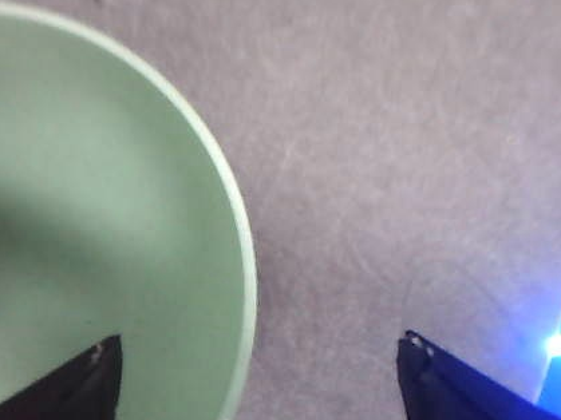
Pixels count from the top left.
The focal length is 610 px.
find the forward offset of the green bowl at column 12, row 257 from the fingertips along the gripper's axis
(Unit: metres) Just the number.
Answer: 0.105
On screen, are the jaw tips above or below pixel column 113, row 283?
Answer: below
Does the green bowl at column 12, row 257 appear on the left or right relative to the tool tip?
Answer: left
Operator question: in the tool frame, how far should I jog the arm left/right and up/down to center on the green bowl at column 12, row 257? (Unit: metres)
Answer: left by 0.097 / down by 0.021
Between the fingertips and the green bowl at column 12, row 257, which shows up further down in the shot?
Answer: the fingertips
